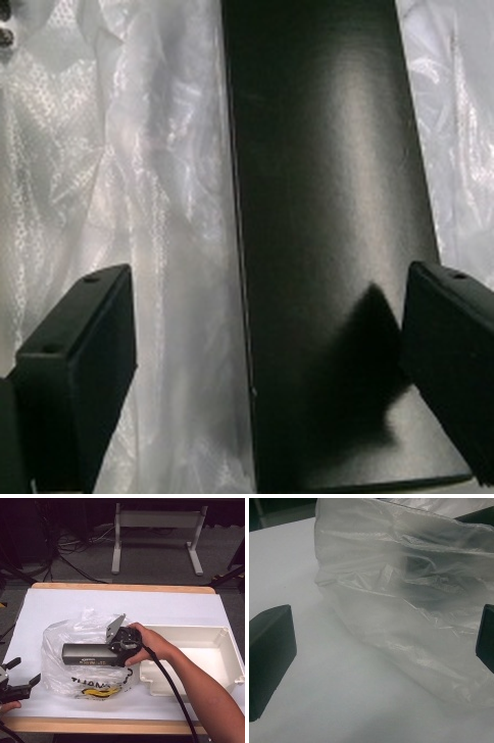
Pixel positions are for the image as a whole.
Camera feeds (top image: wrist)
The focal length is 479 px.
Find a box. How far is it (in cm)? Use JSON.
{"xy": [326, 220], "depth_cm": 11.2}
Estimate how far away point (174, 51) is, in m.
0.174
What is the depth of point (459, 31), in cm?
17.7
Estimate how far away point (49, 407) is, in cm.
6.7
